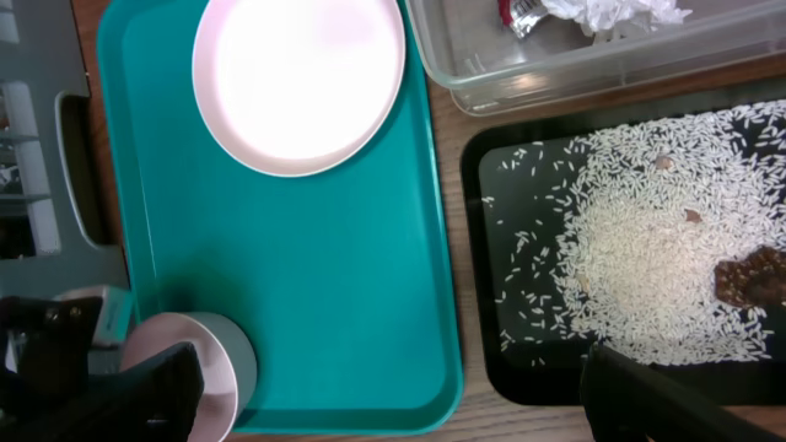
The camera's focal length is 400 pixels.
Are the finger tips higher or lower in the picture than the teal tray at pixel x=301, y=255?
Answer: lower
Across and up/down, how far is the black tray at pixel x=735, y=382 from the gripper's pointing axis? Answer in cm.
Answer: right: 22.9, then down: 13.7
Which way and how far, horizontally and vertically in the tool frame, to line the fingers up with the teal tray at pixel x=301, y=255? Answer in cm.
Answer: left: 7.7, then down: 10.1
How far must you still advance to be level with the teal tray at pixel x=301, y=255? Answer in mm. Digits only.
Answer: 228
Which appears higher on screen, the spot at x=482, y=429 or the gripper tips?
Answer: the gripper tips
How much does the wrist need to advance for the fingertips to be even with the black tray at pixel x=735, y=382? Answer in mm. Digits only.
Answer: 124
